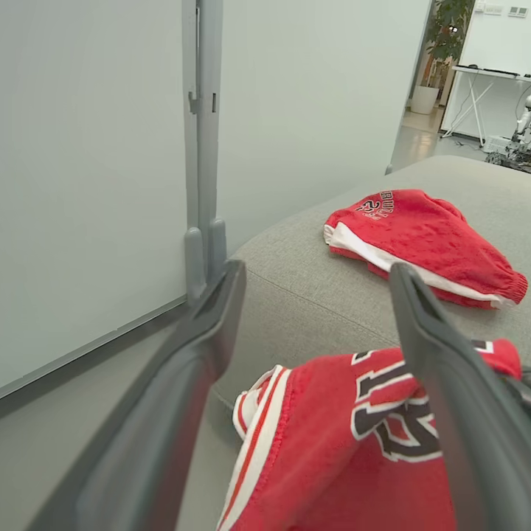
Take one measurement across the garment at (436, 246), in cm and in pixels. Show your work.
True size ~ 24.2 cm
Endpoints: (342, 209), (527, 283)
Size in the image = sqrt((527 - 342)**2 + (283 - 209)**2) = 199 px
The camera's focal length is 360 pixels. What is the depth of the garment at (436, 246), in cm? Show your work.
Depth = focal length * true size / size in the image = 360 * 24.2 / 199 = 43.8 cm
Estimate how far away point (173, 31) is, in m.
0.553
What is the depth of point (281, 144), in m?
0.868
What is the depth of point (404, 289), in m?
0.096
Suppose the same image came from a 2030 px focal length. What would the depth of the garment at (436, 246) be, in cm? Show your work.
Depth = focal length * true size / size in the image = 2030 * 24.2 / 199 = 246.9 cm
